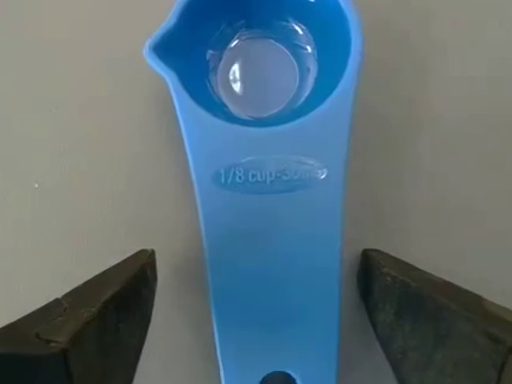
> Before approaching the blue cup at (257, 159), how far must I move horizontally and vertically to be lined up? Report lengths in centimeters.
0.3 left, 3.4 up
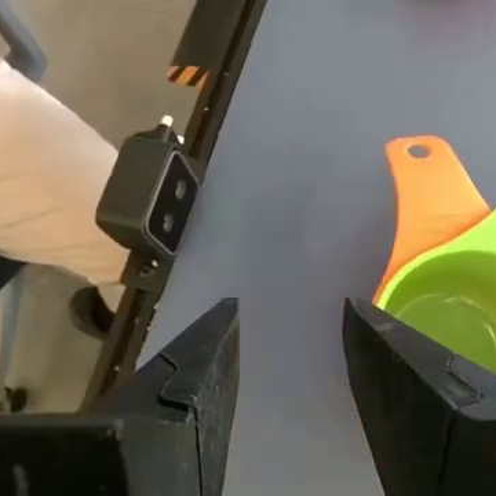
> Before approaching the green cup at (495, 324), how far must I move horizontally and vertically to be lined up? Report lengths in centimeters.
8.8 right, 3.9 down
